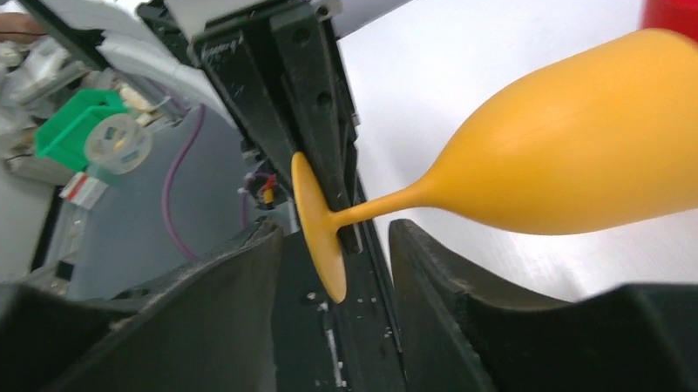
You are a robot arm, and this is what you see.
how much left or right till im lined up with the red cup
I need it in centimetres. right by 21.2 centimetres
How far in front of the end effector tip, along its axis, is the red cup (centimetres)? 14.9 centimetres
